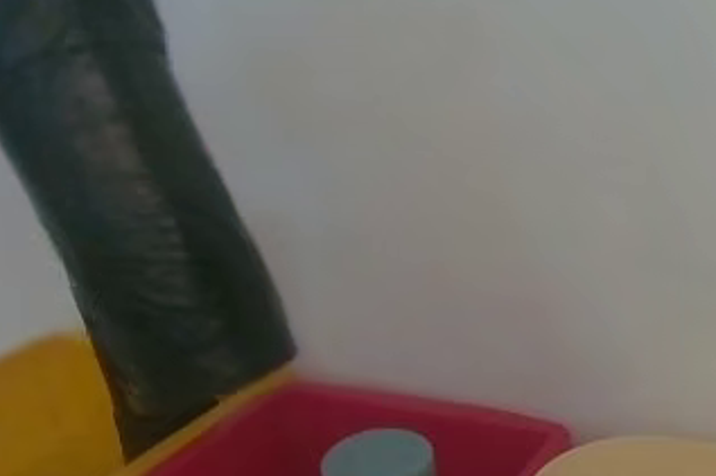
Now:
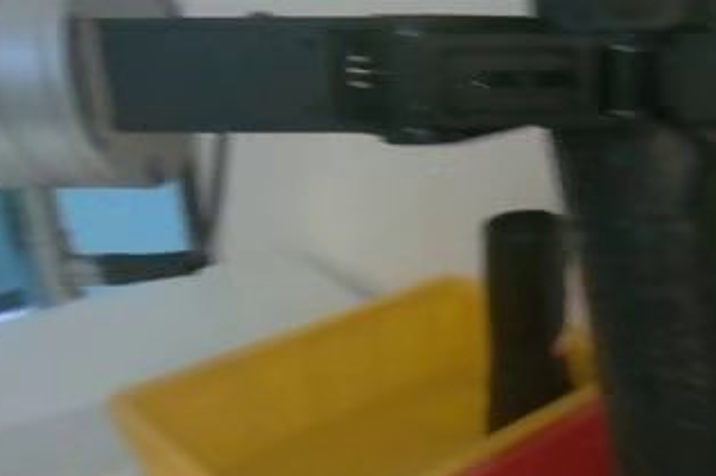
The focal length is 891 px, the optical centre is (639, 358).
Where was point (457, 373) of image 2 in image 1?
[91, 437]
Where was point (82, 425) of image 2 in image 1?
out of view
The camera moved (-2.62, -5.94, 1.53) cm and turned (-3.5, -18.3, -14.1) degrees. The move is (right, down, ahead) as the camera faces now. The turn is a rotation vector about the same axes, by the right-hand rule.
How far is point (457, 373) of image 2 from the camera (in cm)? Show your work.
Same point in image 1: (91, 437)
Lens distortion: small
With the camera's turn undone = (91, 437) rotated by (3.5, 18.3, 14.1) degrees = (430, 289)
Disparity in y = 289 - 373 = -84 px
Pixels from centre = 289 - 358 = -69 px
Depth = (focal length * move down - pixels from centre * move ahead) / disparity = (891 * (-5.94) - (-69) * 1.53) / (-84) = (-5292.54 - (-105.57)) / (-84) = -5186.97 / (-84) = 61.7 cm
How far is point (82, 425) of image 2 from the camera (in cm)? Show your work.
Same point in image 1: out of view, so can't triangulate
Depth by eye: about 54.2 cm
